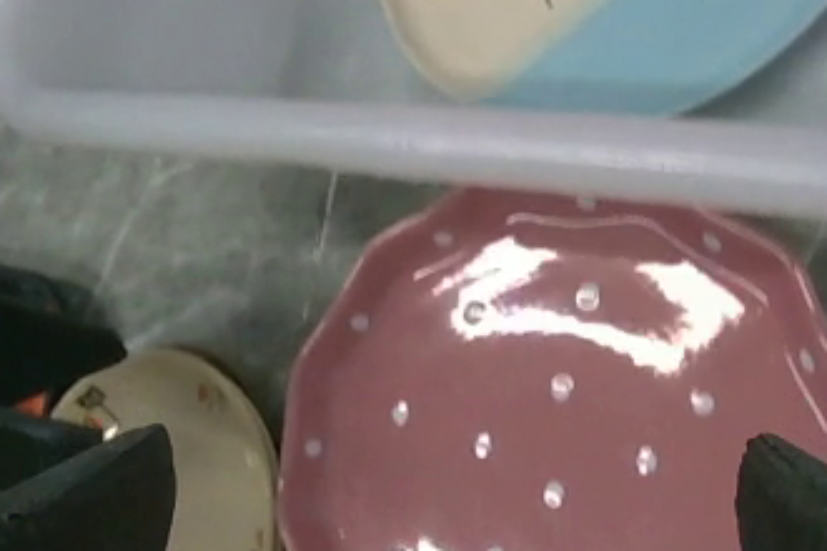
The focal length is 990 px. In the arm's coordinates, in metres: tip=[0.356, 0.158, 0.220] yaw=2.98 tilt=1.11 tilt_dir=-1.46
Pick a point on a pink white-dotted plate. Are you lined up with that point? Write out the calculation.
Pink white-dotted plate: at (540, 376)
Where the gripper would land, going straight down: (773, 476)
Gap right in the image ≈ -0.061 m
Gap up in the image ≈ 0.032 m
Image right, in the arm's axes = (cos(yaw), sin(yaw)) = (cos(2.98), sin(2.98)) = (-0.987, 0.161)
Image up, in the arm's axes = (-sin(yaw), cos(yaw)) = (-0.161, -0.987)
Move = gap right · image right + gap up · image up = -0.061 · (-0.987, 0.161) + 0.032 · (-0.161, -0.987) = (0.055, -0.041) m
Goal = tip + move = (0.356, 0.158) + (0.055, -0.041) = (0.411, 0.117) m
Length of the move = √(0.055² + (-0.041)²) = 0.069 m
Lined up (within 0.02 m)? 0.069 ≥ 0.02, so no
